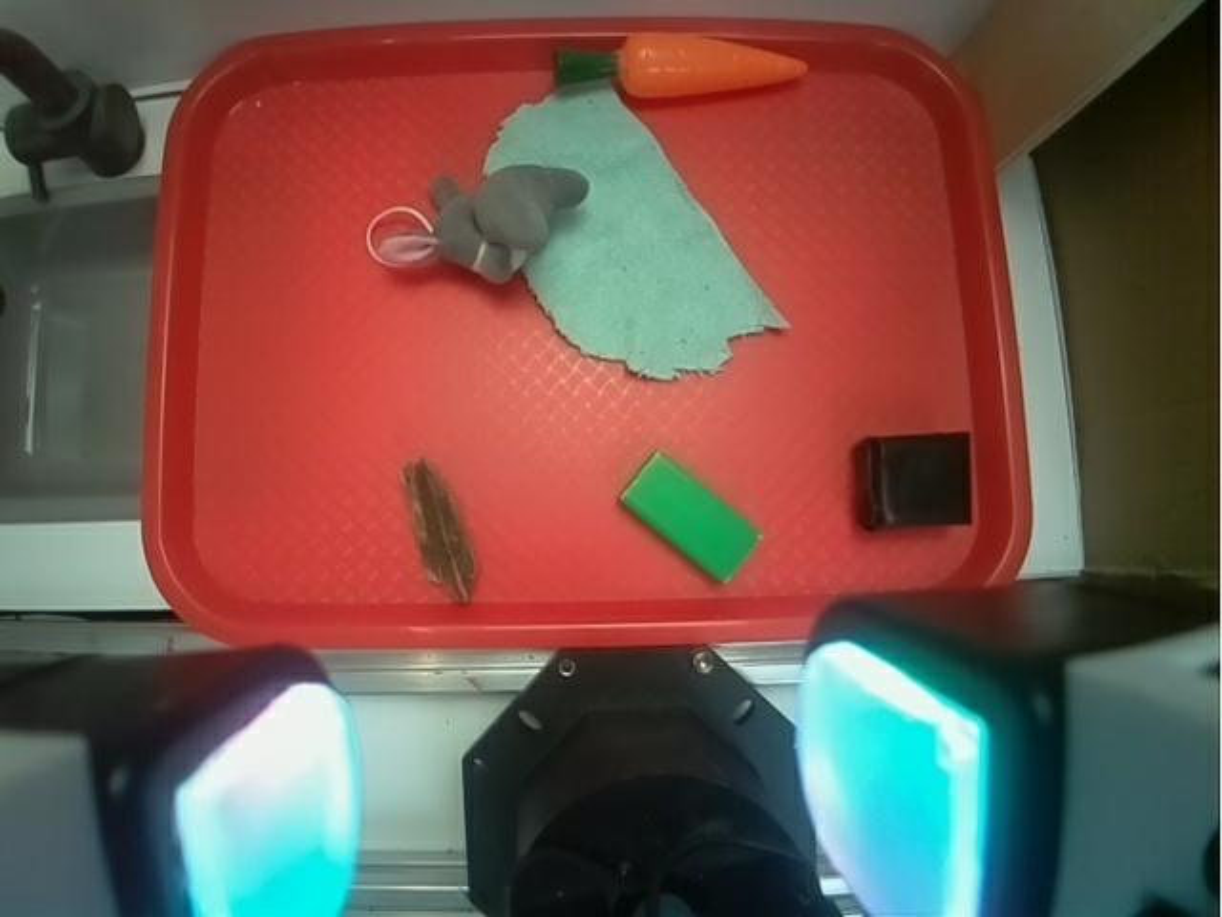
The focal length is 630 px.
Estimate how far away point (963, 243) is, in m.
0.303
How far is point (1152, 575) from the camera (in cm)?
26.7
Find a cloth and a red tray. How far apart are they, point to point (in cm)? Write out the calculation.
Cloth: pixel (638, 277), depth ≈ 29.8 cm
Red tray: pixel (312, 367), depth ≈ 29.4 cm
Difference in the image plane ≈ 16.0 cm
Depth difference = 29.8 − 29.4 = 0.4 cm
Straight-line distance = √(difference in the image plane² + depth difference²) = √(16.0² + 0.4²) = 16.0 cm
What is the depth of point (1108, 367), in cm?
28.4
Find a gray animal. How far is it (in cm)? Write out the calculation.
Pixel: (489, 228)
Opposite edges: (477, 272), (487, 177)
Apparent size = √((487 − 477)² + (272 − 177)²) = 96 px
Physical size ≈ 4.0 cm
Distance = focal length × physical size / apparent size = 630 × 4.0 / 96 = 26.2 cm
